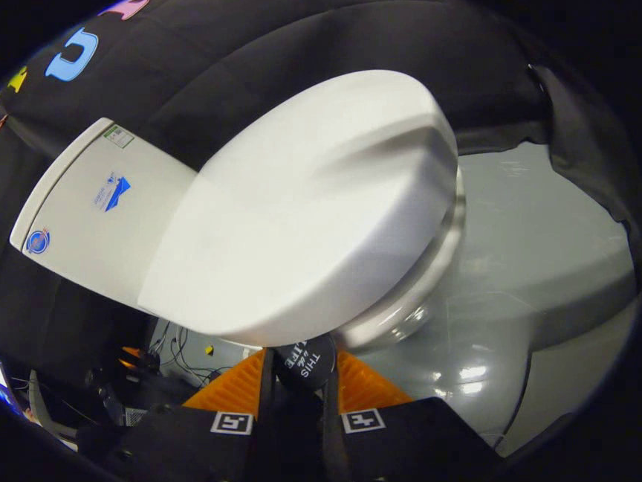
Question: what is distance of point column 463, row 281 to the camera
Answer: 348 mm.

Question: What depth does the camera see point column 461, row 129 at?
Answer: 475 mm.

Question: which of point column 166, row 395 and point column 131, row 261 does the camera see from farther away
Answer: Point column 166, row 395.

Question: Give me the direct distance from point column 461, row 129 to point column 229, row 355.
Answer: 1005 mm.

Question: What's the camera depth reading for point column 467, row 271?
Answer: 351 mm.

